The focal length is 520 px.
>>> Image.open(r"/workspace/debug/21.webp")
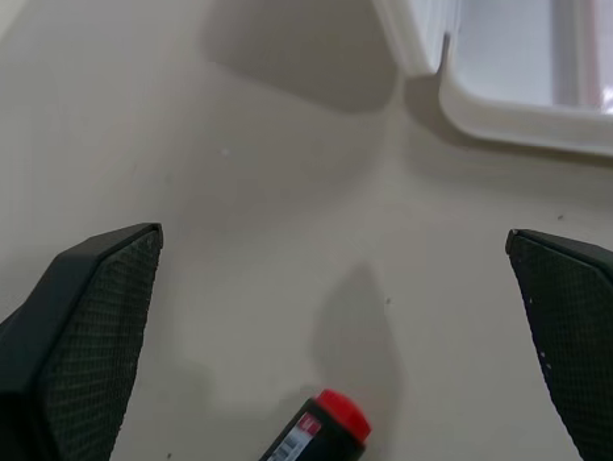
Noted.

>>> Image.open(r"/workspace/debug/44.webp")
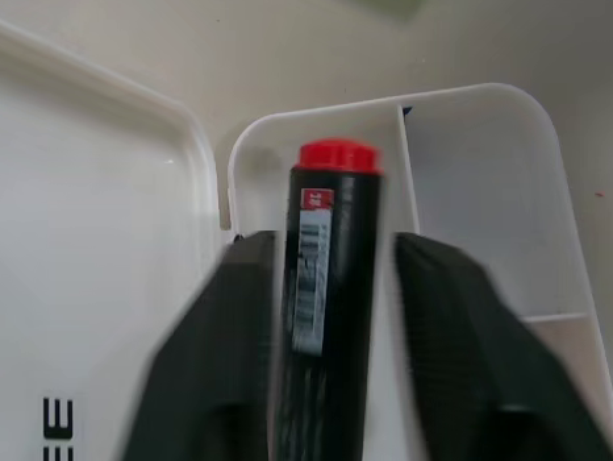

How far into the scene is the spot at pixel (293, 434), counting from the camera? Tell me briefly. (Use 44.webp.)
Around 0.100 m.
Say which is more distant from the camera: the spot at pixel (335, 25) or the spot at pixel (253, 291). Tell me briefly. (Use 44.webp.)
My answer is the spot at pixel (335, 25).
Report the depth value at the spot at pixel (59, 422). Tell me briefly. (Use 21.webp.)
0.062 m, roughly.
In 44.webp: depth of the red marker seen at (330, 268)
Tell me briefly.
I'd estimate 0.097 m.
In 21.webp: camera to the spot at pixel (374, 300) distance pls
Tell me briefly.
Close to 0.163 m.
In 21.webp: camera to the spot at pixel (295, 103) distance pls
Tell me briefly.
That's 0.205 m.
